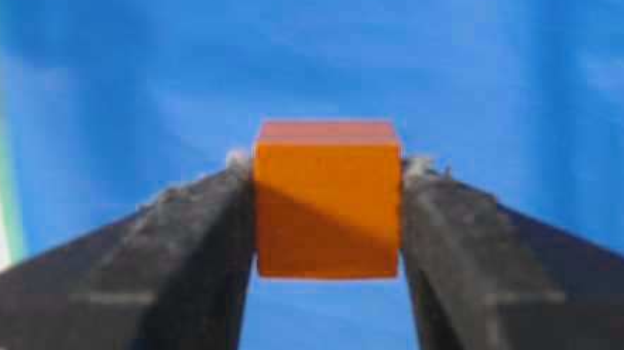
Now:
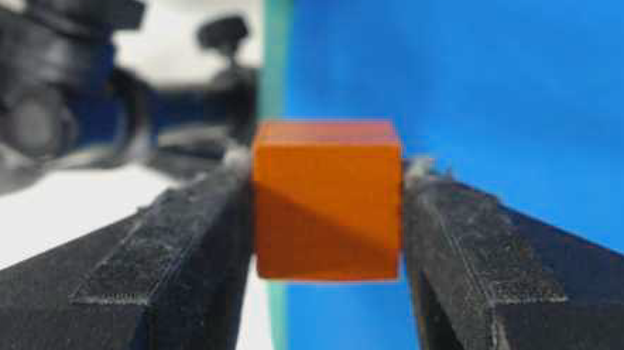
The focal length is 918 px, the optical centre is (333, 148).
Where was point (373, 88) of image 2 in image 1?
[92, 48]
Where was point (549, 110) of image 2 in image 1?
[268, 63]
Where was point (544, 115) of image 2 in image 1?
[262, 68]
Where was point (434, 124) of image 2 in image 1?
[156, 83]
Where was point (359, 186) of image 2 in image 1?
moved
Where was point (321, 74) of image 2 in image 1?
[35, 36]
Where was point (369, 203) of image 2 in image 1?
moved
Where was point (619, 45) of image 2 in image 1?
out of view
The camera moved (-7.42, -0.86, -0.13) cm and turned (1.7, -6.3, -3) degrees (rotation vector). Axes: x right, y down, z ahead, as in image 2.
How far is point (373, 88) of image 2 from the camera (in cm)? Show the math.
In image 1: (92, 48)
Lens distortion: small
Corrected for the turn = (92, 48) rotated by (-1.7, 6.3, 3) degrees = (202, 68)
Disparity in x = 202 − 373 = -171 px
Pixels from centre = 202 − 333 = -131 px
Depth = (focal length × move right − pixels from centre × move ahead) ÷ disparity = (918 × (-7.42) − (-131) × (-0.13)) ÷ (-171) = (-6811.56 − 17.03) ÷ (-171) = -6828.59 ÷ (-171) = 39.9 cm
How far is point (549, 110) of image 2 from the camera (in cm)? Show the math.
In image 1: (268, 63)
Lens distortion: small
Corrected for the turn = (268, 63) rotated by (-1.7, 6.3, 3) degrees = (373, 90)
Disparity in x = 373 − 549 = -176 px
Pixels from centre = 373 − 333 = 40 px
Depth = (focal length × move right − pixels from centre × move ahead) ÷ disparity = (918 × (-7.42) − 40 × (-0.13)) ÷ (-176) = (-6811.56 − (-5.2)) ÷ (-176) = -6806.36 ÷ (-176) = 38.7 cm
